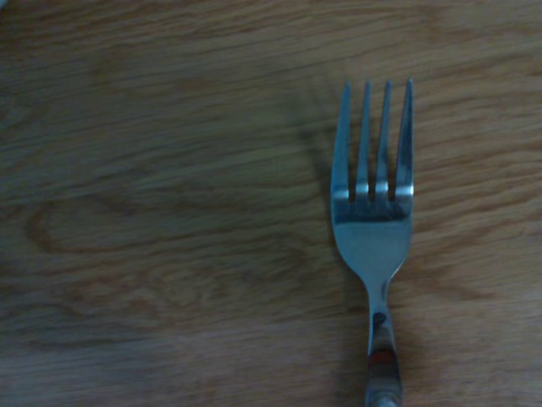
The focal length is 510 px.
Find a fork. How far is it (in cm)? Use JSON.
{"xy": [373, 229], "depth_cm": 16.6}
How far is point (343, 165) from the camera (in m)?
0.172
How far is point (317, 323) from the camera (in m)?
0.171
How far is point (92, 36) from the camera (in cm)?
18.2
